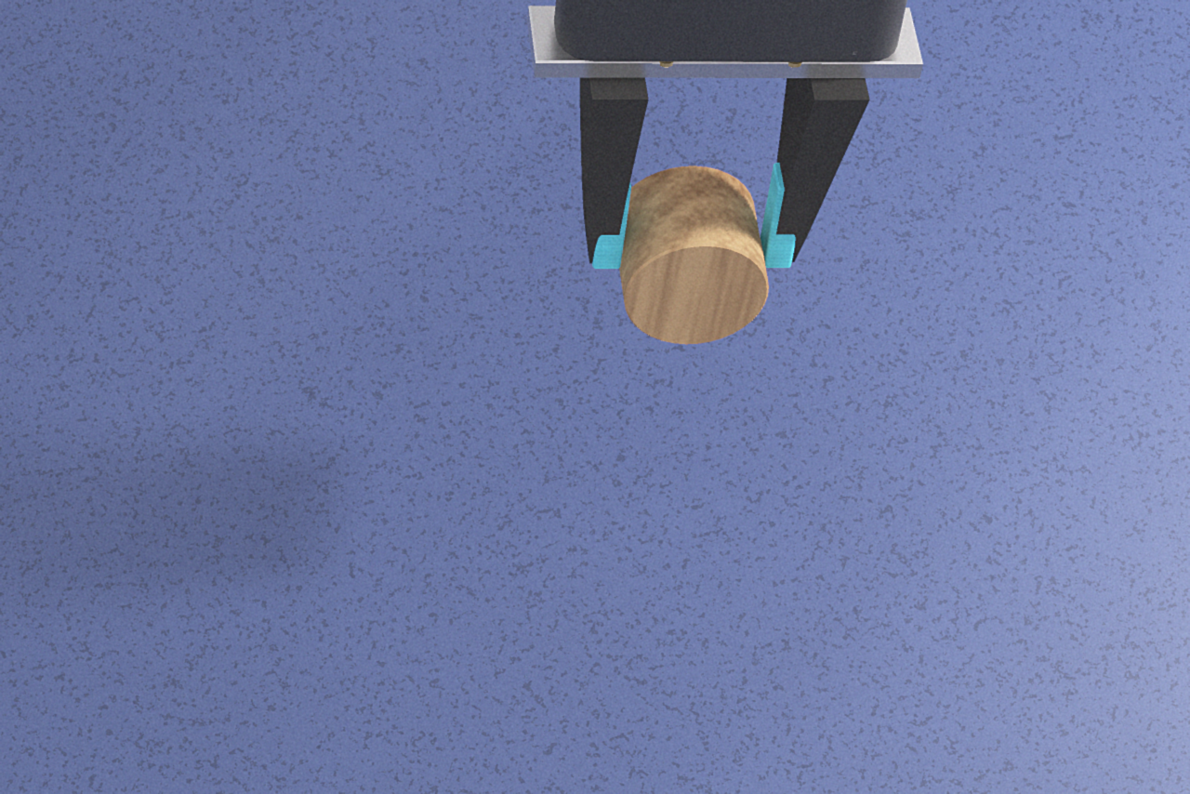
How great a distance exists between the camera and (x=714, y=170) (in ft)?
3.07

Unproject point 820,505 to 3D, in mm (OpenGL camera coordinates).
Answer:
(69, -33, -1022)

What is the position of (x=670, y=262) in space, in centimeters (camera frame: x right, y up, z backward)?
(2.1, 3.7, -91.8)

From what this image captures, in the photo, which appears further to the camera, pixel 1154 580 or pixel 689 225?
pixel 1154 580

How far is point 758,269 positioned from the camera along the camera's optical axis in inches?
36.35

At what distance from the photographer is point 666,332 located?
939 millimetres

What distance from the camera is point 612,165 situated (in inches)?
35.19

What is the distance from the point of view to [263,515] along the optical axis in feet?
3.33

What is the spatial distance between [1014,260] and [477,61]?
188mm

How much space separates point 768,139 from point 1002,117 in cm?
7.8

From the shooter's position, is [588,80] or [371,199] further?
[371,199]

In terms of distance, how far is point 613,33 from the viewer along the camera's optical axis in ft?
2.81

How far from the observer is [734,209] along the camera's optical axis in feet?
3.05

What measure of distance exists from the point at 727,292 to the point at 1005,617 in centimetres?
14.9

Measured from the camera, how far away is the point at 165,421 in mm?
1032

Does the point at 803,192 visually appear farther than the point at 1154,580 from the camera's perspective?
No

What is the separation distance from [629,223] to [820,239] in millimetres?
151

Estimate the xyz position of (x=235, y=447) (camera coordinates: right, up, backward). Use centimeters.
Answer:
(-11.0, -1.6, -102.8)

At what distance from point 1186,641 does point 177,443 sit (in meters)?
0.31

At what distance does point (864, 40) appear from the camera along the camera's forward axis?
868mm

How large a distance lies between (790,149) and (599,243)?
6.0 centimetres
